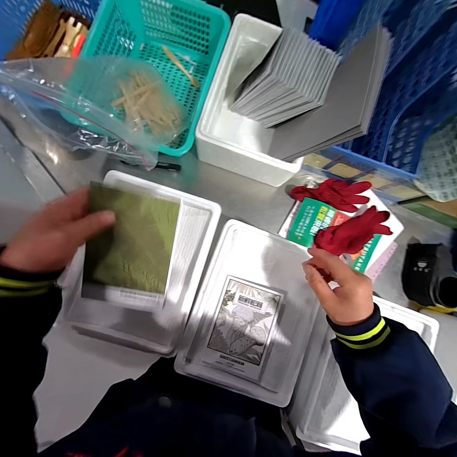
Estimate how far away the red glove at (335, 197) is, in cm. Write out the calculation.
Opposite edges: (289, 191), (369, 198)
Real size ≈ 20.2 cm
Size in pixels = √((369 − 289)² + (198 − 191)²) = 80 px
Focal length ≈ 200 px
Distance from the camera = focal length × real size / size in pixels = 200 × 20.2 / 80 = 50.5 cm
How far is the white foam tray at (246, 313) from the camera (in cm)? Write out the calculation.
Opposite edges: (281, 238), (230, 390)
Real size ≈ 31.5 cm
Size in pixels = √((281 − 230)² + (390 − 238)²) = 160 px
Distance from the camera = focal length × real size / size in pixels = 200 × 31.5 / 160 = 39.4 cm
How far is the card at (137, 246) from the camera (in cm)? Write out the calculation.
Opposite edges: (135, 191), (116, 304)
Real size ≈ 15.7 cm
Size in pixels = √((135 − 116)² + (304 − 191)²) = 115 px
Distance from the camera = focal length × real size / size in pixels = 200 × 15.7 / 115 = 27.3 cm
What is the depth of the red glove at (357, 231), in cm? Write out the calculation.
Opposite edges: (314, 246), (389, 212)
Real size ≈ 20.0 cm
Size in pixels = √((389 − 314)² + (246 − 212)²) = 82 px
Distance from the camera = focal length × real size / size in pixels = 200 × 20.0 / 82 = 48.8 cm
